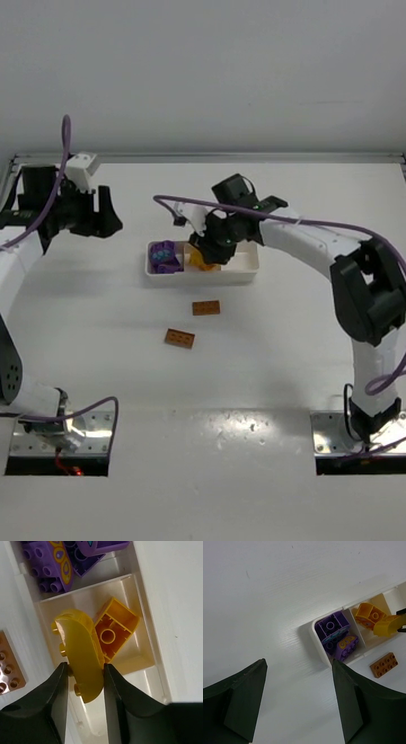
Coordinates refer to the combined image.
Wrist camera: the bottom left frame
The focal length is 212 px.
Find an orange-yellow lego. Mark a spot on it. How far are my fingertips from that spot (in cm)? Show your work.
Where the fingertips would meet: pixel (86, 667), depth ≈ 14.9 cm
Orange-yellow lego: pixel (114, 629), depth ≈ 18.6 cm
Ahead = object depth - fingertip depth = 18.6 - 14.9 = 3.7 cm
Right of the fingertips ≈ 2.4 cm
Down from the fingertips ≈ -2.9 cm
Distance = √(ahead² + right² + down²) = √(3.7² + 2.4² + (-2.9)²) = 5.3 cm
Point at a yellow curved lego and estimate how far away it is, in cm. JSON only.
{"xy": [80, 651], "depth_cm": 13.4}
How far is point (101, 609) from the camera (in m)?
0.20
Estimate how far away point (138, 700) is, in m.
0.08
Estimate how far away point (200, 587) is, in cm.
22.8
